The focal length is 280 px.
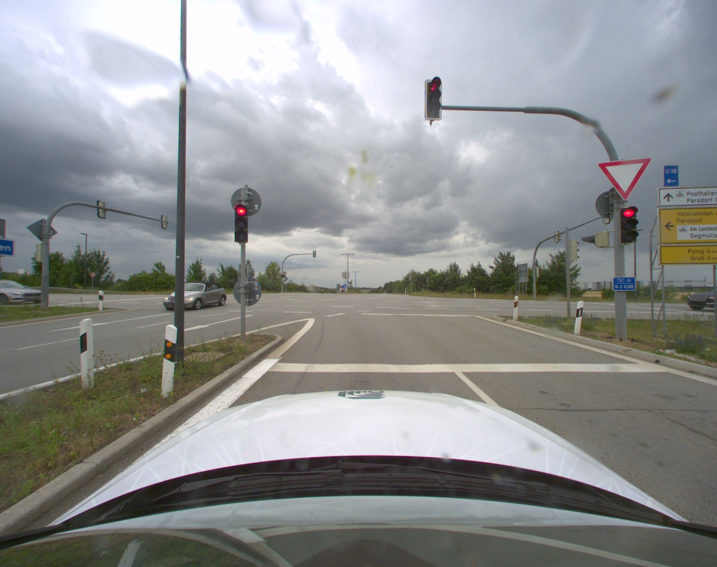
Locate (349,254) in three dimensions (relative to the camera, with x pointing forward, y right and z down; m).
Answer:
(49.28, -1.60, -4.98)

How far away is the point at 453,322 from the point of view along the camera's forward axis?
436 inches

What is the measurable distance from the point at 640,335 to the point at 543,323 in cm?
246

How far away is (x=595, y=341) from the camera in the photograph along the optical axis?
7.04 metres

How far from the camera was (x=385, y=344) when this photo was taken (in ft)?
23.4

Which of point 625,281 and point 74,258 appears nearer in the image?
point 625,281

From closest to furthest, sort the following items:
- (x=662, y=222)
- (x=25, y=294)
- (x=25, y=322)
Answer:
(x=662, y=222) < (x=25, y=322) < (x=25, y=294)

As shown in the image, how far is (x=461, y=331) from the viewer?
29.9 ft

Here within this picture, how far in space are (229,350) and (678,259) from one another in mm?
12505

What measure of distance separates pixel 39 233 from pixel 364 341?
1779cm

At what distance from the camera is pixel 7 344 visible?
724 centimetres

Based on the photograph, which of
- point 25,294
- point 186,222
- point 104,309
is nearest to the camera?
point 186,222

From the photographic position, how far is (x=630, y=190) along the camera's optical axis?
287 inches

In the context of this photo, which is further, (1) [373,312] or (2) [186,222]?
(1) [373,312]

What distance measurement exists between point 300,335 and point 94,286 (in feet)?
150

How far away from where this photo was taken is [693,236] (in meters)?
8.44

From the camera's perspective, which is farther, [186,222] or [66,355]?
[66,355]

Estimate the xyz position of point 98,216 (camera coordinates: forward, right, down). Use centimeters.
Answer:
(1716, -1574, -402)

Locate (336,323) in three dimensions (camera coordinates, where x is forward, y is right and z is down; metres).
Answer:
(10.60, -0.83, 1.48)

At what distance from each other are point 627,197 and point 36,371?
13.3 metres

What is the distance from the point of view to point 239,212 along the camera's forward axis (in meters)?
6.84

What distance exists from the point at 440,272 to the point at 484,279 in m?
7.79

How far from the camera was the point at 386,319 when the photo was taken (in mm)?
12061
